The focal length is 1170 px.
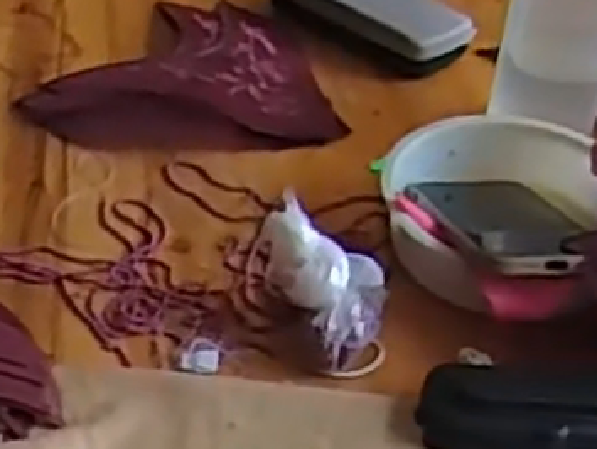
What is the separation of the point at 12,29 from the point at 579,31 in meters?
0.409

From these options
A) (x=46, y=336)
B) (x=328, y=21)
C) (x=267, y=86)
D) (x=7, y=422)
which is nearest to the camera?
(x=7, y=422)

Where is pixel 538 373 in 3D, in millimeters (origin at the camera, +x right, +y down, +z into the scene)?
(120, 75, 603)

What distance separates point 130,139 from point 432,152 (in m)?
0.196

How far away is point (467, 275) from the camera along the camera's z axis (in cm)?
62.8

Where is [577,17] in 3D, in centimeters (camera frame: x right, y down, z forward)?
(16.9, -12.6, 74.5)

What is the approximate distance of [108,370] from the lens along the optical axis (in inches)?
23.30

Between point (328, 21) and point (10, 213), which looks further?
point (328, 21)

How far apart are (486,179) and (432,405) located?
206mm

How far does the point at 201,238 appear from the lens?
69.2cm

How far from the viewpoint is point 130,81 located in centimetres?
79.7

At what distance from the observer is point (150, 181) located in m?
0.735

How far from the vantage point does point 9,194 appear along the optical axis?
28.01 inches

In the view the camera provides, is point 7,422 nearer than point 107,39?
Yes

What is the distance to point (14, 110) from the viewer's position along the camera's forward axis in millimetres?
786

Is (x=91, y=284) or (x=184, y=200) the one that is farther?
(x=184, y=200)

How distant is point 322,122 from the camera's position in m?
0.804

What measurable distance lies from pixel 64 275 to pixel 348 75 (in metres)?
0.304

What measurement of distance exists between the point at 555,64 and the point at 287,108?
0.174 metres

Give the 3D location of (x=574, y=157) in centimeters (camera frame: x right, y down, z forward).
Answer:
(16.1, -3.9, 71.4)

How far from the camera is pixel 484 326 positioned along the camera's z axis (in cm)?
63.9

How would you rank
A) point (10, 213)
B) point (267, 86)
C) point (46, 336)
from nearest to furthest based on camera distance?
point (46, 336), point (10, 213), point (267, 86)

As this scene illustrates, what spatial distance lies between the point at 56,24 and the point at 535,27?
357 mm
